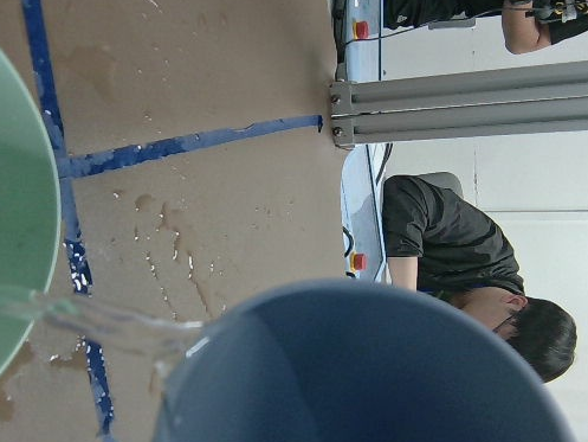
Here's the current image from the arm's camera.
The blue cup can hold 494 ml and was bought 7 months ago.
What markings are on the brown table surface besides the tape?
Wet drops and splashes

In terms of distance from the camera, does point (512,33) exceed the blue cup near (379,422)? (Y/N)
Y

Is it more than 20 cm from the camera to point (118,4)? (Y/N)
Y

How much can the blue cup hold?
494 ml

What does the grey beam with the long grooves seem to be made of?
Metal, likely aluminium

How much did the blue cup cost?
The photo can't tell us what the blue cup cost.

